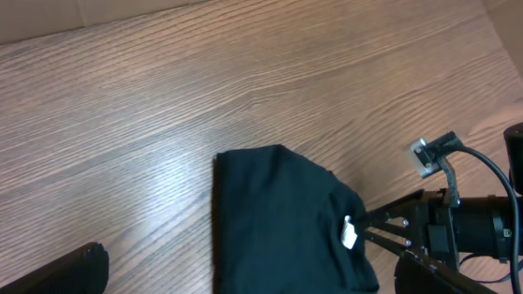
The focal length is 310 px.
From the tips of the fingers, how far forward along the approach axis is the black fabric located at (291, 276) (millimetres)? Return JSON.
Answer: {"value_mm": 199}
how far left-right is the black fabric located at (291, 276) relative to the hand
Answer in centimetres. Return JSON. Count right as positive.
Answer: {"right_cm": 4.7}
